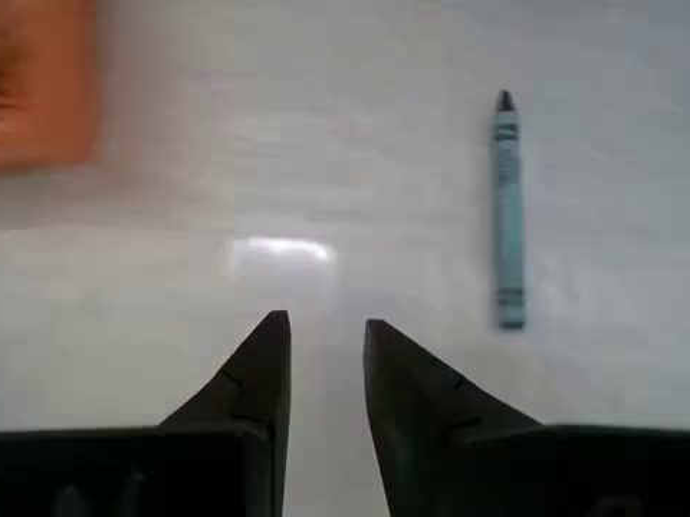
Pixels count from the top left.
**If I pad the canvas so the single teal-blue crayon ends up centred, which side needs the extra padding, right or left?**
right

**Assuming x increases rightward, does the single teal-blue crayon have a larger x-coordinate than the image's centre pixel?**
yes

